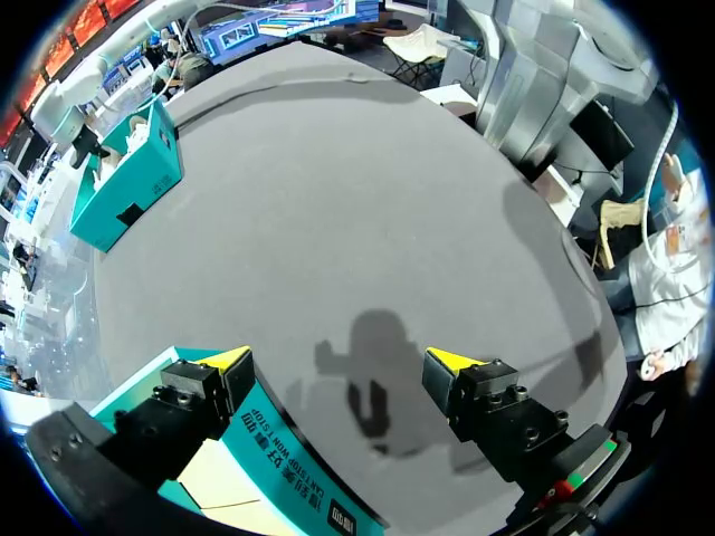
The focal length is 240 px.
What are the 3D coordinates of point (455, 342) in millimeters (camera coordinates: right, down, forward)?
(142, 101, 286)

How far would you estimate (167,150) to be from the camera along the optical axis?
1.171 ft

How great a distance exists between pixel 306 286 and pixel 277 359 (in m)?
0.107

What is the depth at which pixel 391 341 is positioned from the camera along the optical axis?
29.1 centimetres

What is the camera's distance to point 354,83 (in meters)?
0.489

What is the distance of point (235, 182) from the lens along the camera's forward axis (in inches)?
15.18

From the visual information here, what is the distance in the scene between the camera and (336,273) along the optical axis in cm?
32.3

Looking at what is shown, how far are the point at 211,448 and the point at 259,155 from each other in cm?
46.9

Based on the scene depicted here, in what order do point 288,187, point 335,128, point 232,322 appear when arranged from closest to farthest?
point 232,322 → point 288,187 → point 335,128

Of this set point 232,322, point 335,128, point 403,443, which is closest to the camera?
point 403,443

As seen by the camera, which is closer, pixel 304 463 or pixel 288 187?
pixel 304 463

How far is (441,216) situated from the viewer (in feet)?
1.138

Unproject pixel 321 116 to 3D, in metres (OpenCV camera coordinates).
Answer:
(-0.062, -0.329, 0.438)

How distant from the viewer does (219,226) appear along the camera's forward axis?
356 millimetres

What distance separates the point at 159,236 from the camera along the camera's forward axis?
0.358 m

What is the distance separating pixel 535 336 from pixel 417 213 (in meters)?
0.280

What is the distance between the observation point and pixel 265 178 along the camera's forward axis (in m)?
0.384

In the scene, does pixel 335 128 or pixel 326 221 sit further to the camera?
pixel 335 128

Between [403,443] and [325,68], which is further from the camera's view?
[325,68]

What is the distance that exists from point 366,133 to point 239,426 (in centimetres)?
50.1

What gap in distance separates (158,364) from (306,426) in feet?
0.652

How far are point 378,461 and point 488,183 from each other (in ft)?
1.611

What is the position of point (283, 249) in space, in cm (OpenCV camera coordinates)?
(-9.8, -2.6, 33.7)
